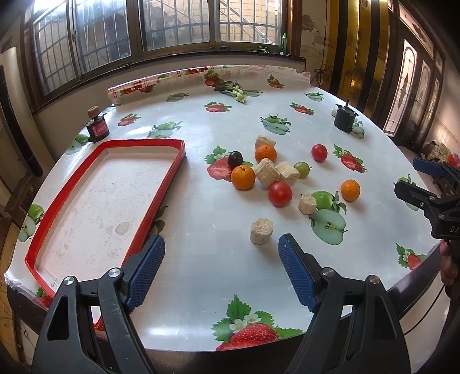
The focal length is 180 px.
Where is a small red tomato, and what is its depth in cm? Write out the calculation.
Position in the image: (280, 192)
Endpoints: (280, 181), (280, 206)
Span in pixels = 206 − 181 = 25 px
Physical span ≈ 3.3 cm
Depth = focal length × physical span / span in pixels = 180 × 3.3 / 25 = 23.8 cm
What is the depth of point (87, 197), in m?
0.246
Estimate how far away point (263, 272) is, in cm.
17.3
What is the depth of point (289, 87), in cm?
63.8
